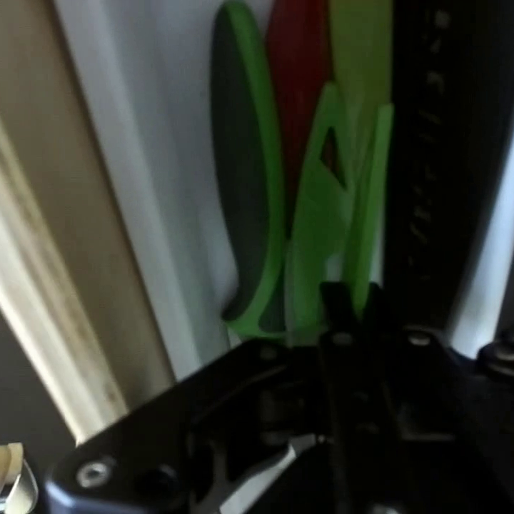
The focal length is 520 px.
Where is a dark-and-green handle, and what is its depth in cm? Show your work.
Position in the image: (248, 165)
Edge pixels: (215, 170), (282, 166)
Apparent size = √((282 − 215)² + (170 − 166)²) = 67 px
Real size ≈ 2.1 cm
Depth = focal length × real size ÷ apparent size = 520 × 2.1 ÷ 67 = 16.3 cm
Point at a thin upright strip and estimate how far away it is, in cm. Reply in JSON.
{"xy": [367, 220], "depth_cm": 14.9}
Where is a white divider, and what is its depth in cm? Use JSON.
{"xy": [512, 178], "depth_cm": 12.9}
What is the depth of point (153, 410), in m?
0.099
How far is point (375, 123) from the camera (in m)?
0.141
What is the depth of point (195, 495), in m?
0.092
